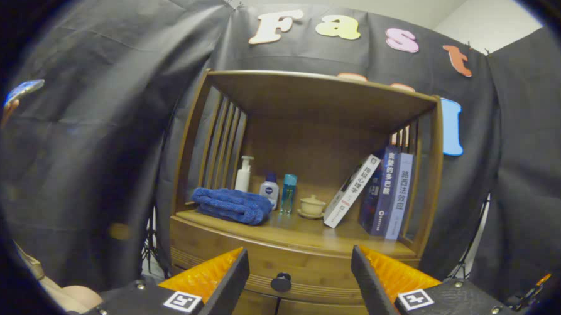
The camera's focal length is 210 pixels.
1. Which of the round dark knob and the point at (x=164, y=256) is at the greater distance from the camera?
The point at (x=164, y=256).
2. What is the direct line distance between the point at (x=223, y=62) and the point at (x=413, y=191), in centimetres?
100.5 centimeters.
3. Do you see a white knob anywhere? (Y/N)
N.
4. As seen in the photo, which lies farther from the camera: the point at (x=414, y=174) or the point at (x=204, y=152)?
The point at (x=204, y=152).
